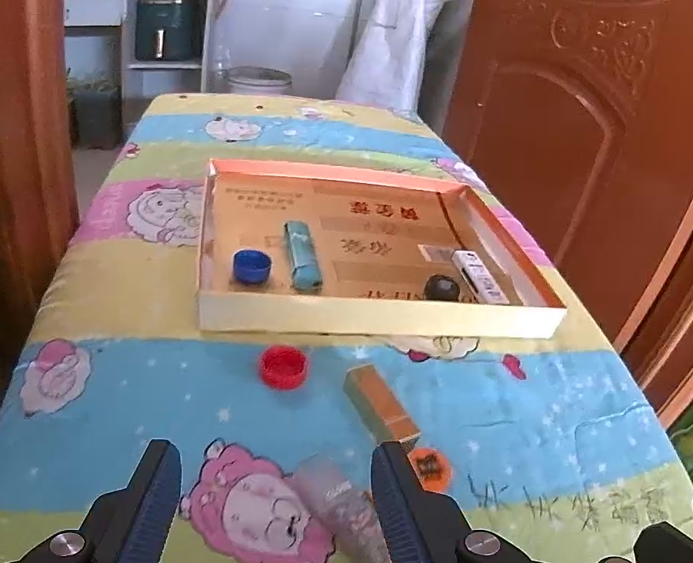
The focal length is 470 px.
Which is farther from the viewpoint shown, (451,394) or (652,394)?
(652,394)

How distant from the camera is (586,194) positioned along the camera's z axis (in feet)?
2.644

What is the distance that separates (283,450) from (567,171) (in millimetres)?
833

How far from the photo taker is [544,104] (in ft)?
2.965

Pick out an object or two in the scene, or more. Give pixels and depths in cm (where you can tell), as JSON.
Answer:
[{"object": "tray", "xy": [365, 325], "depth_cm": 33.8}, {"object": "cartoon-print tablecloth", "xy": [519, 418], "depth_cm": 30.9}, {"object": "orange box", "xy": [381, 406], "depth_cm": 27.3}, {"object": "red cap", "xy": [284, 365], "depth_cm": 29.9}, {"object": "clear plastic tube", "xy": [346, 518]}, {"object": "orange cap", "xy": [431, 468], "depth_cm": 24.9}]

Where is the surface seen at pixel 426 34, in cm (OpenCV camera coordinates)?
(30.8, -88.1, 151.7)

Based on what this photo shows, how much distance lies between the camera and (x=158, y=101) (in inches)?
29.17

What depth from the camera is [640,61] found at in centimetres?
63.4

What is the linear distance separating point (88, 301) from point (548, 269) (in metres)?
0.457

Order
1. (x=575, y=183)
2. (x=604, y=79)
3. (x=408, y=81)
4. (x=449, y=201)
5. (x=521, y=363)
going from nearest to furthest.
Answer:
(x=521, y=363)
(x=449, y=201)
(x=604, y=79)
(x=575, y=183)
(x=408, y=81)

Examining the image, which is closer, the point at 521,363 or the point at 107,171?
the point at 521,363

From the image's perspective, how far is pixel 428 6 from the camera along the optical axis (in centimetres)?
146.4

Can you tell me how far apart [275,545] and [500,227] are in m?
0.382

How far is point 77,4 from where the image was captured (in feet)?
4.364

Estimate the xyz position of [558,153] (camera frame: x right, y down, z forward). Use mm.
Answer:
(435, -264, 875)

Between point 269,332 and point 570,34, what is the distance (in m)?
0.882

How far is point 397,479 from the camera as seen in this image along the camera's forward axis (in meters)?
0.098

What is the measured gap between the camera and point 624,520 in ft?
0.827
